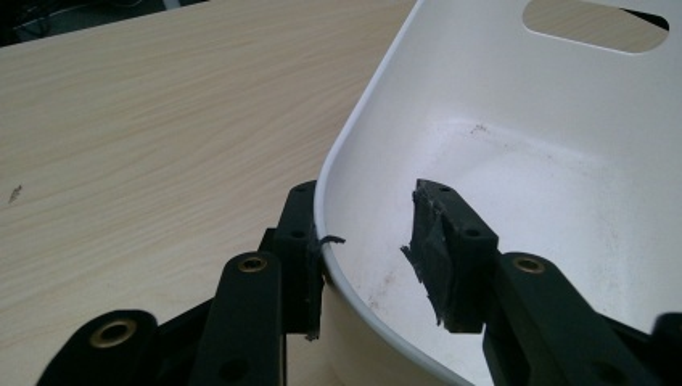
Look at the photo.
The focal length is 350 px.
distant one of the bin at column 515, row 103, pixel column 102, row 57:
Pixel column 102, row 57
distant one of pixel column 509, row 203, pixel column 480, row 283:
Pixel column 509, row 203
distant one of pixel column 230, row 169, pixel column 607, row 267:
Pixel column 230, row 169
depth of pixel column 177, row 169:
272 mm
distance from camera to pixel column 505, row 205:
255 mm
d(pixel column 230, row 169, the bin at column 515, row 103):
233 mm
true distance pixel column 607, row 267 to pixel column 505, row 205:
72 mm
